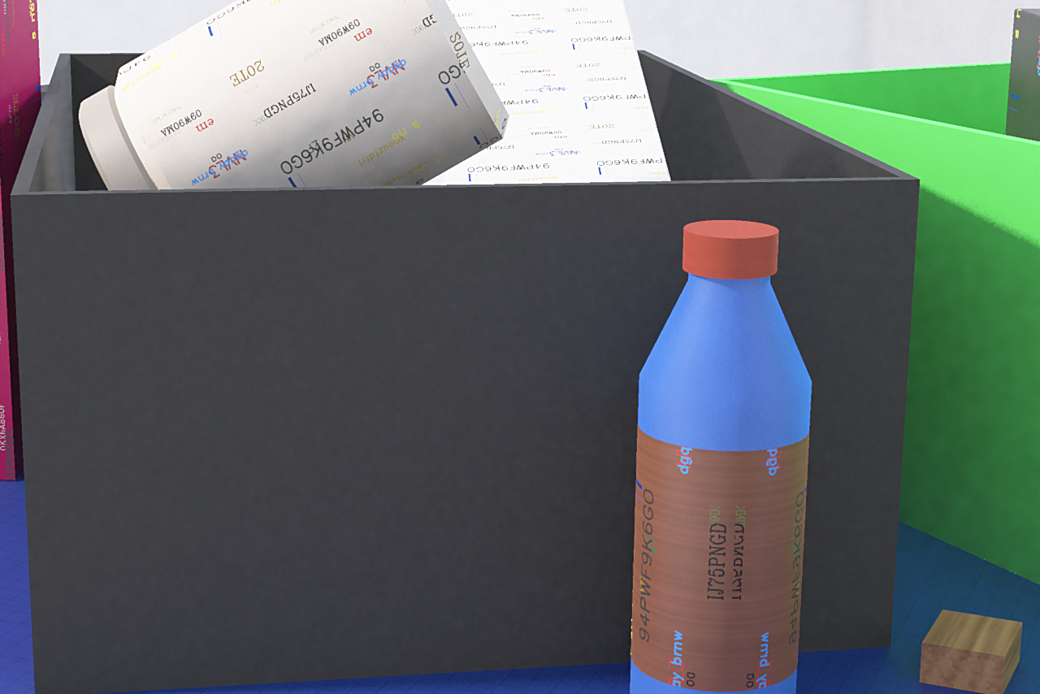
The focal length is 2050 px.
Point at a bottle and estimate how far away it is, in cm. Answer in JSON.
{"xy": [721, 479], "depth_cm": 64.1}
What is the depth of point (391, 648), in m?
0.702
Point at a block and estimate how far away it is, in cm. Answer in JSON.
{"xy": [971, 652], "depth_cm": 69.6}
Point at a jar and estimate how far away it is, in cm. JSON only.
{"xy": [297, 100], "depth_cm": 69.0}
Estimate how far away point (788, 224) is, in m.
0.689
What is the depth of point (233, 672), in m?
0.694
